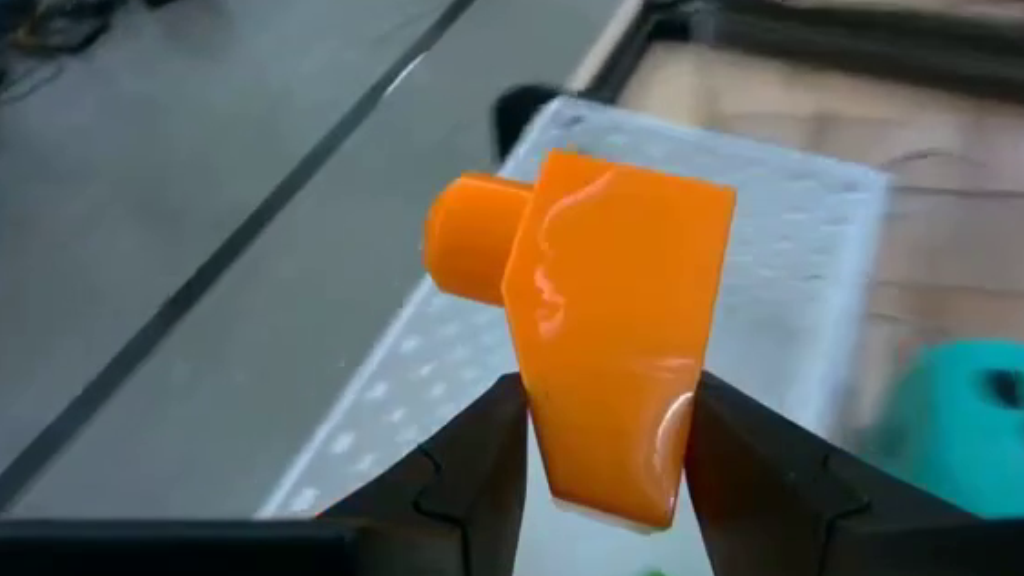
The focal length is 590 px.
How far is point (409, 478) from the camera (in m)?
0.066
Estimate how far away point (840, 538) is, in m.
0.056
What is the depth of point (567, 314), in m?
0.101
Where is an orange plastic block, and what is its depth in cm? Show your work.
Pixel: (587, 248)
Endpoints: (537, 435), (592, 159)
Size in the image = √((592 − 537)² + (435 − 159)²) = 281 px
Real size ≈ 5.1 cm
Depth = focal length × real size ÷ size in the image = 590 × 5.1 ÷ 281 = 10.7 cm
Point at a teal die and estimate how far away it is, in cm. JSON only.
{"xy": [1004, 429], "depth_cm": 20.2}
